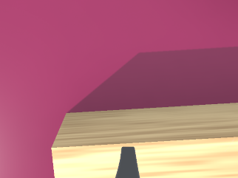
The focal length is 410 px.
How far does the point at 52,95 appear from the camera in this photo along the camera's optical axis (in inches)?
9.24

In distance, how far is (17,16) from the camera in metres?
0.224

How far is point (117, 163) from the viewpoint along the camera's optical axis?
0.618ft

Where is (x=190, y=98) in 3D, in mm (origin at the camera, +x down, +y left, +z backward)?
(6, -41, -235)

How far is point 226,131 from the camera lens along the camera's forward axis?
0.629 feet

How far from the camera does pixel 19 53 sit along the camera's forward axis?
22.9 cm

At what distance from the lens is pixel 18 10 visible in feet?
0.731

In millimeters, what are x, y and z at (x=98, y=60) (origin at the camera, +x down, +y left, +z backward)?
(-16, 11, -229)

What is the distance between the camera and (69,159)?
0.188 m

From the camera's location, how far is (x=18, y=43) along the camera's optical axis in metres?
0.227

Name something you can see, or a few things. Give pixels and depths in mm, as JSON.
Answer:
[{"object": "block", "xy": [202, 165], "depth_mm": 188}]
